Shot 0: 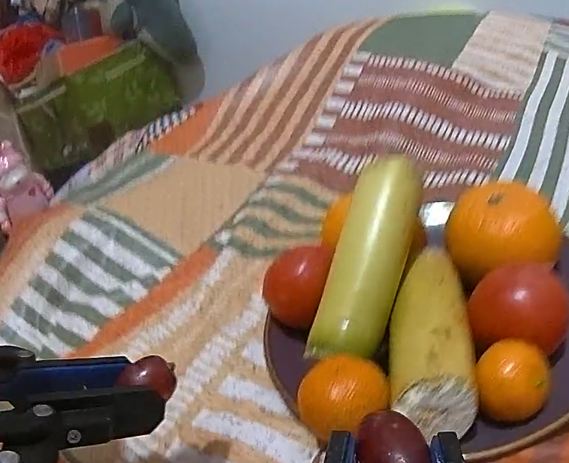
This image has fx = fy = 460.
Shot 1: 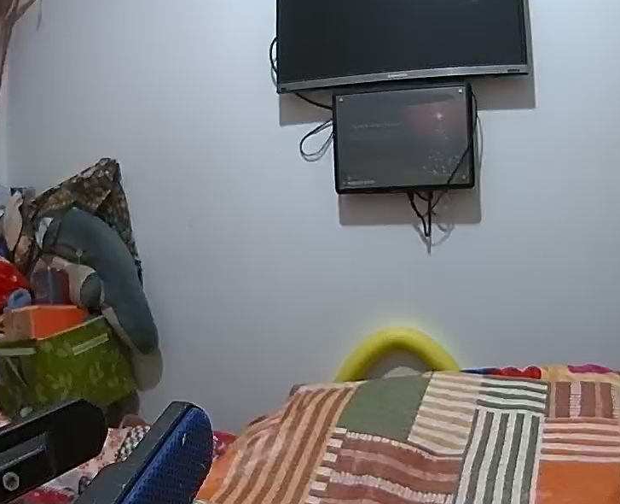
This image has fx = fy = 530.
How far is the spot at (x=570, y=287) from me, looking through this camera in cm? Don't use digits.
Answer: one hundred thirty-six centimetres
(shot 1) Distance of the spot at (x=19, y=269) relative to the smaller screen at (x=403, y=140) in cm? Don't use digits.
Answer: one hundred thirty-eight centimetres
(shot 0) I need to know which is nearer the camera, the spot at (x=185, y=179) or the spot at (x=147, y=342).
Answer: the spot at (x=147, y=342)
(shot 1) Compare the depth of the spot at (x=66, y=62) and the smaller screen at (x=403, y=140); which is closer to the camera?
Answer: the smaller screen at (x=403, y=140)
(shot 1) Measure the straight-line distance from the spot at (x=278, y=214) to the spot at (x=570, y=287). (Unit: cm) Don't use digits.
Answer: ninety centimetres
